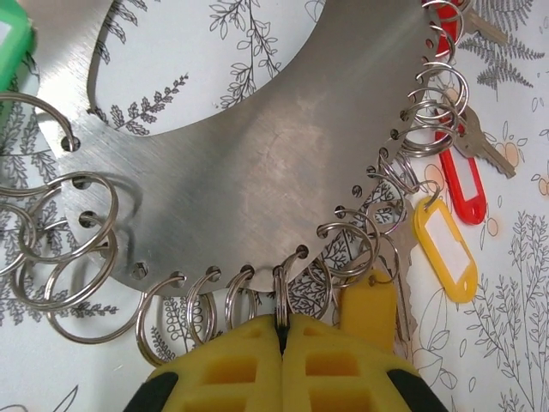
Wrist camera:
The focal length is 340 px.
Please estimate how far pixel (174, 374) lies from pixel (358, 298). (in inches) Tell me briefly.
Roughly 2.7 inches in a straight line.

Can you measure pixel (457, 77) to pixel (63, 30)? (in inches) Tell me briefly.
Somewhere around 6.0 inches.

Estimate how far from the lens pixel (63, 30) is. (in inches) Tell me briefly.
Looks like 3.4 inches.

Which is closer: pixel (358, 298), pixel (125, 233)? Answer in a sentence.
I'd say pixel (125, 233).

